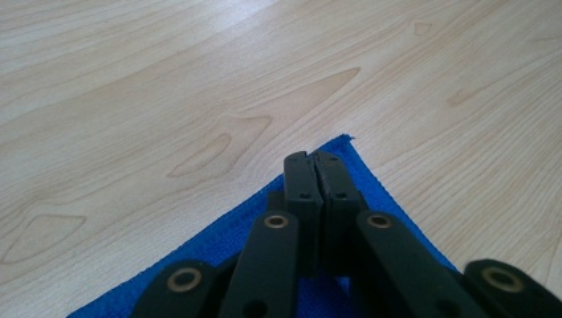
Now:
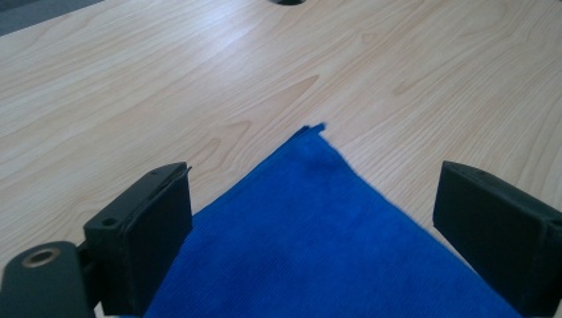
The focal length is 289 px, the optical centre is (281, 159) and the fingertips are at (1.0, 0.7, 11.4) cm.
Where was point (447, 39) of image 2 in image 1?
[514, 42]
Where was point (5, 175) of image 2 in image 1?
out of view
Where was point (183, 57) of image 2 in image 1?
[195, 22]
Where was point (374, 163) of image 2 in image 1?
[420, 192]
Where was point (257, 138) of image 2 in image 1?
[279, 140]
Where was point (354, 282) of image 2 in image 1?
out of view
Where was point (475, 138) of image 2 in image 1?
[542, 173]
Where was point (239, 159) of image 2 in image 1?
[253, 166]
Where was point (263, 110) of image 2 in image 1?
[289, 104]
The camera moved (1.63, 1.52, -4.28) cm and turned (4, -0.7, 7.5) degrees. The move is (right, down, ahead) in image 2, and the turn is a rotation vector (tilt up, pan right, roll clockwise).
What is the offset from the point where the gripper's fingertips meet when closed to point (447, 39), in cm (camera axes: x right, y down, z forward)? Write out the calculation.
In image 1: (514, 42)
Lens distortion: small
Without the rotation = (514, 42) rotated by (-4, 0.7, -7.5) degrees = (497, 35)
Disparity in x = 497 − 447 = 50 px
Pixels from centre = 497 − 281 = 216 px
Depth = (focal length × move right − pixels from centre × move ahead) ÷ disparity = (289 × 1.63 − 216 × (-4.28)) ÷ 50 = (471.07 − (-924.48)) ÷ 50 = 1395.55 ÷ 50 = 27.9 cm
Right of the camera ≈ 16.2 cm
Down from the camera ≈ -11.8 cm
Offset = (right, down, depth) − fingertips = (16.2, -11.8, 27.9) − (1.0, 0.7, 11.4) = (15.2, -12.5, 16.5) cm
Is that point where the fingertips would close? no
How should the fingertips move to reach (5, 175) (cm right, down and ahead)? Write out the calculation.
In image 1: out of view, so can't triangulate
Depth ≈ 16.9 cm
Right of the camera ≈ -16.3 cm
Down from the camera ≈ 1.0 cm
Offset = (right, down, depth) − fingertips = (-16.3, 1.0, 16.9) − (1.0, 0.7, 11.4) = (-17.3, 0.3, 5.5) cm
Is that point where the fingertips would close? no
